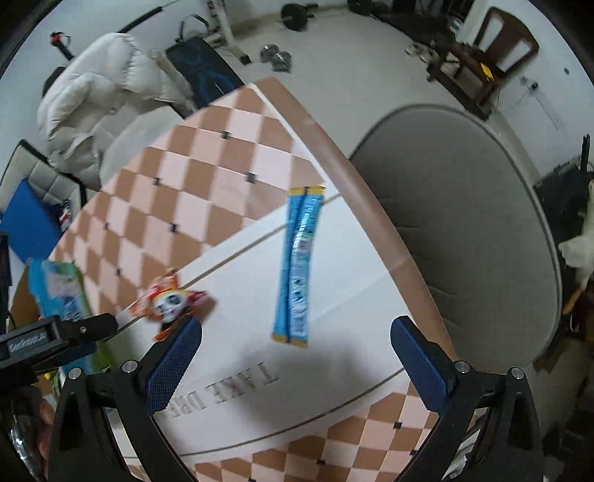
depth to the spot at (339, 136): 40.4in
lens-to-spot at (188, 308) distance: 9.0in
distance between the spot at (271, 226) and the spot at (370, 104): 47.0in
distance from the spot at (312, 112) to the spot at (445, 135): 42.5in
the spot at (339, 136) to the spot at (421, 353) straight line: 44.6in
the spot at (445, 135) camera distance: 6.4in
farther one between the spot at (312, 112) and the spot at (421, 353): the spot at (312, 112)
